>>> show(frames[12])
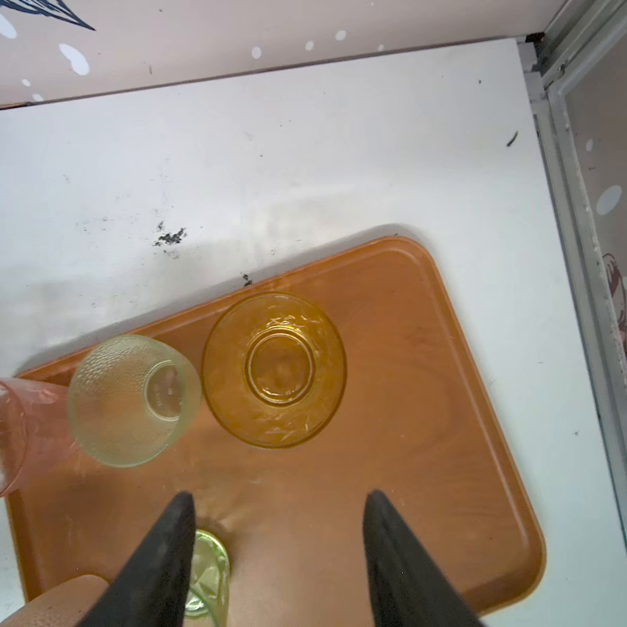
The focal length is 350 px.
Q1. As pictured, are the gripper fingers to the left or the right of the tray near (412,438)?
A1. Left

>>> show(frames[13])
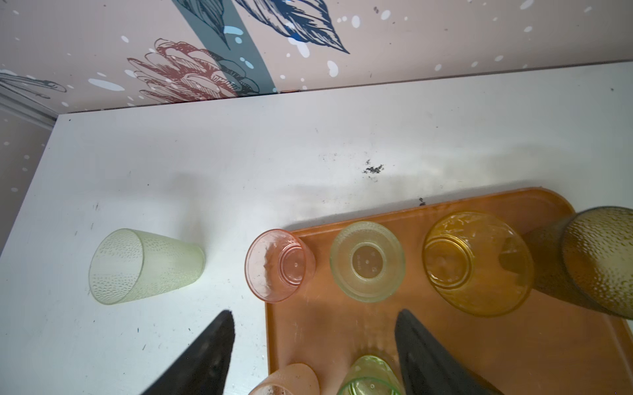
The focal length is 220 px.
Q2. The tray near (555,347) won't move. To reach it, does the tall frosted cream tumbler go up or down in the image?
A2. Down

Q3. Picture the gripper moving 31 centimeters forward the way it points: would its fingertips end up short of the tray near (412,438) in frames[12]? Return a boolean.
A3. False

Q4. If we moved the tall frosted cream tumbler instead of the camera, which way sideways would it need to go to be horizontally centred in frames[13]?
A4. Right

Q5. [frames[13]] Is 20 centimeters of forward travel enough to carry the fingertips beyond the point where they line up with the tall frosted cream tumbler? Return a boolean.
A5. True

